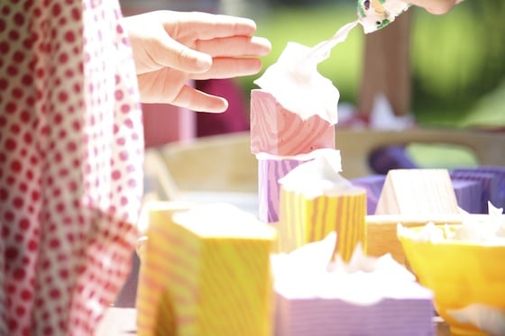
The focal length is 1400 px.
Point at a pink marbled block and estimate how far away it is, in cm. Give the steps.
Position in the image: (285, 129)
Edge pixels: (251, 116), (334, 146)
Span in the image = sqrt((334 - 251)^2 + (146 - 116)^2) = 88 px
Real span: about 5.0 cm
Depth = focal length * real span / span in the image = 1400 * 5.0 / 88 = 79.5 cm
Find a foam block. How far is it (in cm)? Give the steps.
Position in the image: (205, 278)
Edge pixels: (140, 280), (270, 276)
Span in the image = sqrt((270 - 140)^2 + (280 - 276)^2) = 130 px
Real span: about 5.9 cm
Depth = focal length * real span / span in the image = 1400 * 5.9 / 130 = 63.5 cm
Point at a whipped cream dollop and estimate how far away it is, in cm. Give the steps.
Position in the image: (341, 275)
Edge pixels: (272, 267), (429, 291)
Span in the image = sqrt((429 - 272)^2 + (291 - 267)^2) = 159 px
Real span: about 7.6 cm
Depth = focal length * real span / span in the image = 1400 * 7.6 / 159 = 66.9 cm
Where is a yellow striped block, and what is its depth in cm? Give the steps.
Position in the image: (322, 220)
Edge pixels: (279, 221), (364, 220)
Span in the image = sqrt((364 - 279)^2 + (221 - 220)^2) = 85 px
Real span: about 4.3 cm
Depth = focal length * real span / span in the image = 1400 * 4.3 / 85 = 70.8 cm
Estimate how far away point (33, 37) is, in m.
0.63
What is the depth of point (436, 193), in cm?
84.2
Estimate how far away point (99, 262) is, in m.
0.63
